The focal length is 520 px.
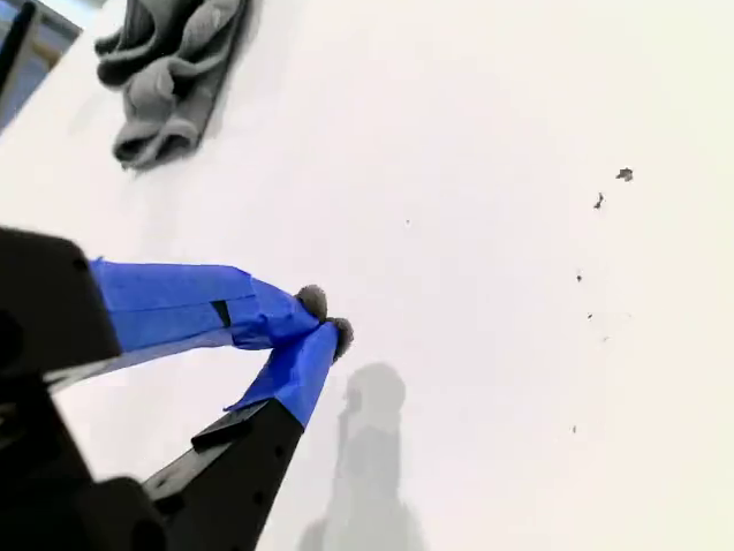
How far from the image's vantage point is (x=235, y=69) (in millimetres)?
298

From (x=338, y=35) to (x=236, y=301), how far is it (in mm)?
176

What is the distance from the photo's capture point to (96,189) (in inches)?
15.13

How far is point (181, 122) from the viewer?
0.975 ft

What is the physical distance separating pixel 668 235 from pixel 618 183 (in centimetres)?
1.8

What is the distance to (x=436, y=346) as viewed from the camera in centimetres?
14.3

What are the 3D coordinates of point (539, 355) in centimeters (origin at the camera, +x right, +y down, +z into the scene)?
(4.1, 1.9, 12.2)

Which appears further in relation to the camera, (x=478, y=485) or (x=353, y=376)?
(x=353, y=376)

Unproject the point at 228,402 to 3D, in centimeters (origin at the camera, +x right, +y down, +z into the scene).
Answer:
(-4.9, 4.5, 18.7)

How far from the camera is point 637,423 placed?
0.343ft

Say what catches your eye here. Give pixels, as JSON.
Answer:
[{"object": "towel", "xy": [172, 62]}]

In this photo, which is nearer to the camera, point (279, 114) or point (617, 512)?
point (617, 512)

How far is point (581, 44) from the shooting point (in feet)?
0.475

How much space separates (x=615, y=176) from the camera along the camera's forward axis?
0.125 meters

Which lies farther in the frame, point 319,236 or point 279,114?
point 279,114

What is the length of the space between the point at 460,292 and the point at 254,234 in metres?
0.110

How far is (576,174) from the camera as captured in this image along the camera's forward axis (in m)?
0.132

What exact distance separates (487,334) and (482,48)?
0.097m
